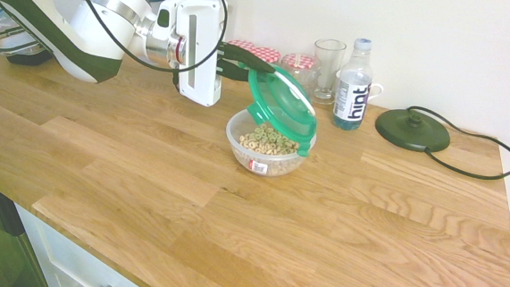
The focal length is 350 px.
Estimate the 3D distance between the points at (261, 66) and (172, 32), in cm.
16.2
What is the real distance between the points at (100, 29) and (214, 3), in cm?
18.0
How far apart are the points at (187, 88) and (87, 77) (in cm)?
18.1
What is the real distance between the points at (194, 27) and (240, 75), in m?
0.111
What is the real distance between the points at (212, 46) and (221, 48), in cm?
1.6
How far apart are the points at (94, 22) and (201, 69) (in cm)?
18.9
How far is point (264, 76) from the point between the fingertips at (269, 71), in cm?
1.2
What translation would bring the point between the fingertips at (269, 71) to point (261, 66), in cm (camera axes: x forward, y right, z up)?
-1.1, -1.4, 0.8
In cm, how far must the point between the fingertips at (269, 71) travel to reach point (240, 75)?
4.9
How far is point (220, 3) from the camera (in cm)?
55.1
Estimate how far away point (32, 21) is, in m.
0.420
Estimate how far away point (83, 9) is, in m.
0.537
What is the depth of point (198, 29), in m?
0.573
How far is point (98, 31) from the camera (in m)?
0.529
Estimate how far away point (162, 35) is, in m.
0.590
